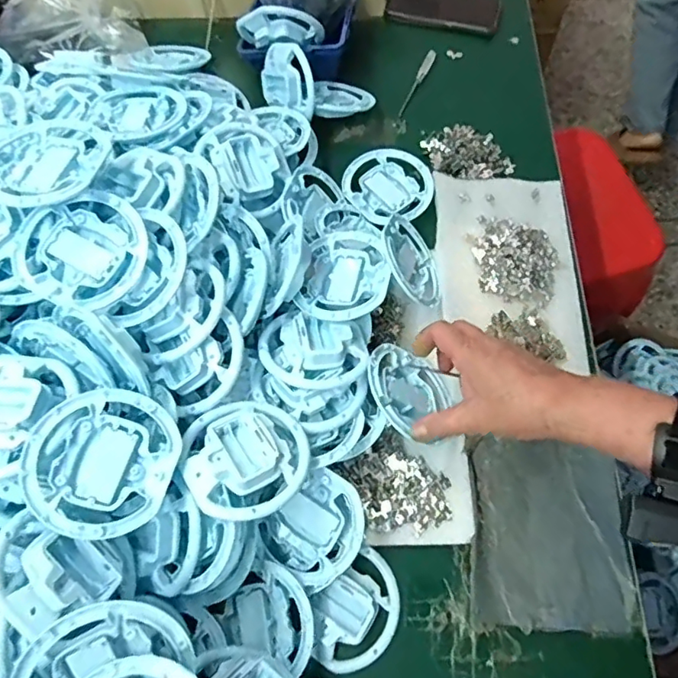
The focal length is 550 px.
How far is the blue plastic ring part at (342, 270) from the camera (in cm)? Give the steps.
Edges: (305, 275), (390, 275)
Real size ≈ 8.6 cm
Size in pixels = 390 - 305 = 85 px
Depth = focal length × real size / size in pixels = 550 × 8.6 / 85 = 55.6 cm
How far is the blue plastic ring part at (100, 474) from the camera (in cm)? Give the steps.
Edges: (20, 462), (178, 462)
Real size ≈ 11.7 cm
Size in pixels = 178 - 20 = 158 px
Depth = focal length × real size / size in pixels = 550 × 11.7 / 158 = 40.7 cm
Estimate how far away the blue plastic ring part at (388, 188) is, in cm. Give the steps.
Edges: (341, 187), (434, 187)
Real size ≈ 11.4 cm
Size in pixels = 434 - 341 = 93 px
Depth = focal length × real size / size in pixels = 550 × 11.4 / 93 = 67.4 cm
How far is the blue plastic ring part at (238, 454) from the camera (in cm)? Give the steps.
Edges: (181, 463), (311, 463)
Real size ≈ 10.5 cm
Size in pixels = 311 - 181 = 130 px
Depth = focal length × real size / size in pixels = 550 × 10.5 / 130 = 44.4 cm
